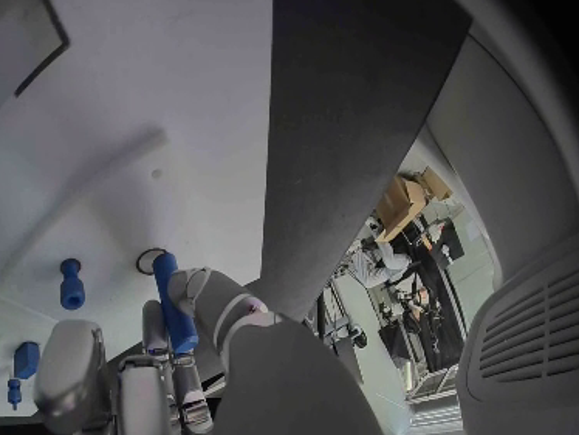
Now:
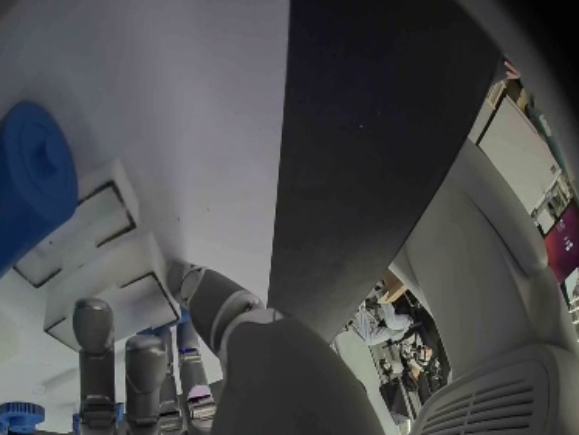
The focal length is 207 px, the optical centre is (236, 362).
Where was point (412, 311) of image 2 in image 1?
[410, 250]
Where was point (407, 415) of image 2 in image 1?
[409, 358]
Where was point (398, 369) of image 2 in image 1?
[398, 311]
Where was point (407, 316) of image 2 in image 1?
[406, 255]
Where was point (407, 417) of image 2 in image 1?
[409, 359]
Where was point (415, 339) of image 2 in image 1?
[415, 279]
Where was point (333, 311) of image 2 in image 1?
[358, 185]
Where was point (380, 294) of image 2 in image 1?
[376, 233]
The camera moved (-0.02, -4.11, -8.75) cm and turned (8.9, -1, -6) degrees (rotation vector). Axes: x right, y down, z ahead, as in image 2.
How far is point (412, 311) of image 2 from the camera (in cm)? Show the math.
Same point in image 1: (410, 250)
Lens distortion: too large to triangulate
Estimated depth ~ 172.0 cm
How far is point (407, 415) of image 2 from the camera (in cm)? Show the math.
Same point in image 1: (409, 358)
Lens distortion: too large to triangulate
Estimated depth ~ 216.5 cm
